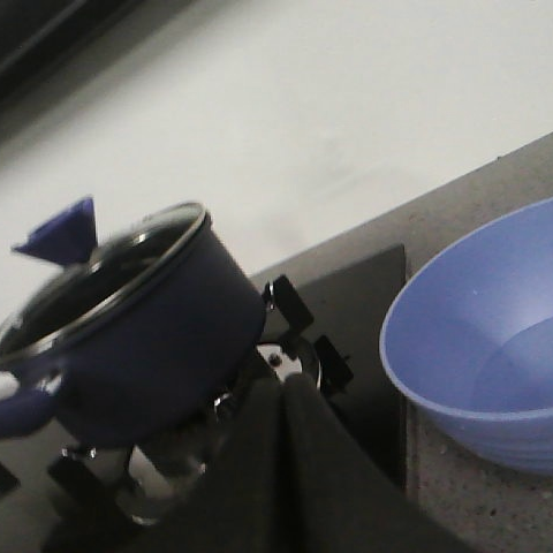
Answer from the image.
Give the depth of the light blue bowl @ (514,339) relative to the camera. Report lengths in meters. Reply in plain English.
Measured from the camera, the light blue bowl @ (514,339) is 0.303 m away.
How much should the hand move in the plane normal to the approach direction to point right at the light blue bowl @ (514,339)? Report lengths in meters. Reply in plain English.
To center the light blue bowl @ (514,339) on the tool axis, the gripper moves 0.125 m to the right and 0.073 m down.
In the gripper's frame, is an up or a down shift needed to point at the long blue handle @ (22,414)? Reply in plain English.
To aim directly at the long blue handle @ (22,414), the end effector must shift, in its own frame, down.
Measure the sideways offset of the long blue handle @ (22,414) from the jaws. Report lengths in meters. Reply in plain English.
In the left-right direction, the long blue handle @ (22,414) is displaced from the claw by 0.130 m to the left.
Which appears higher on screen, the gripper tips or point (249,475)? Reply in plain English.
The gripper tips are higher in the picture.
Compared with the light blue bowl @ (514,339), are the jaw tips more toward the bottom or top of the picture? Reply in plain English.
The jaw tips are closer to the bottom edge than the light blue bowl @ (514,339).
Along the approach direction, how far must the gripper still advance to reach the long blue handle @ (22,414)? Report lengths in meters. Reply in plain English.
Along the tool axis, the long blue handle @ (22,414) sits beyond the tool tip by 0.145 m.
